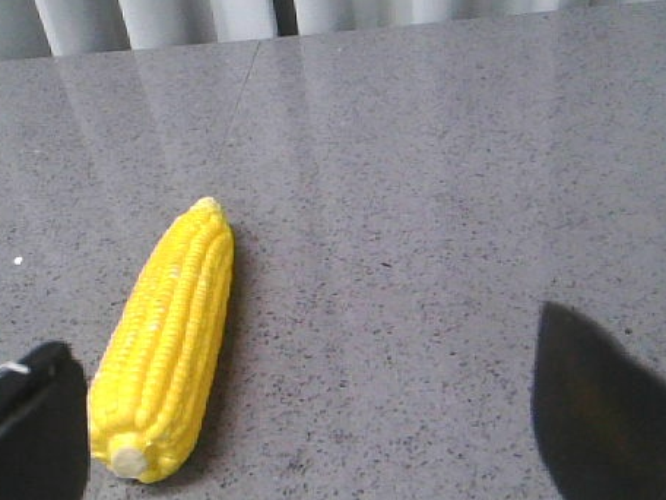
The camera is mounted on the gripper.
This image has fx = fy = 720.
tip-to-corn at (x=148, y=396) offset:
6.5 cm to the left, 10.6 cm down, 14.1 cm forward
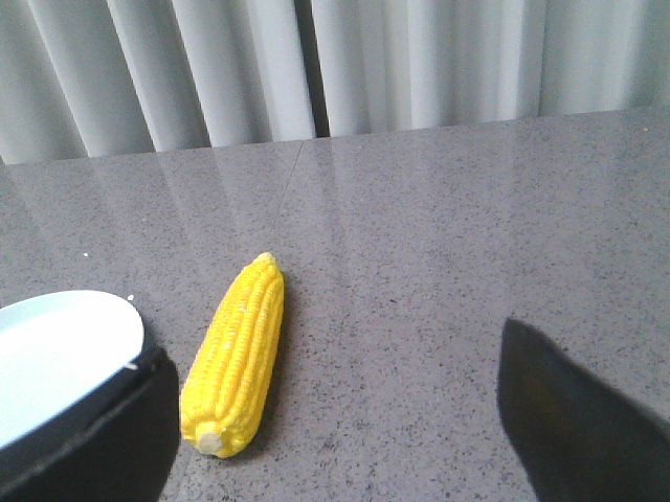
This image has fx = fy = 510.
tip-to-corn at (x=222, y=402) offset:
6.5 cm to the left, 11.5 cm down, 13.9 cm forward
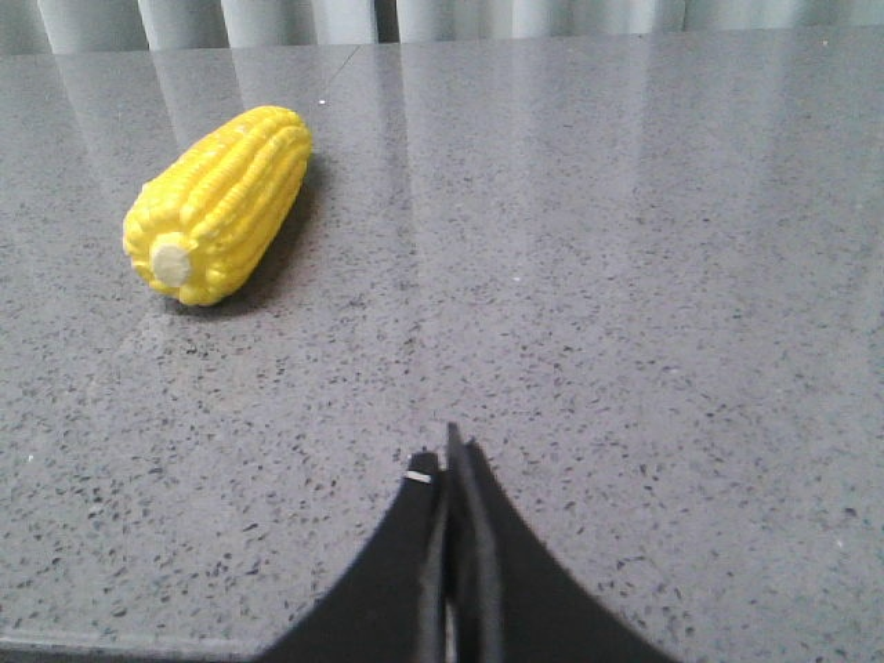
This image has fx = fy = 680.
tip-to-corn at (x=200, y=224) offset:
8.9 cm to the left, 1.5 cm up, 14.4 cm forward
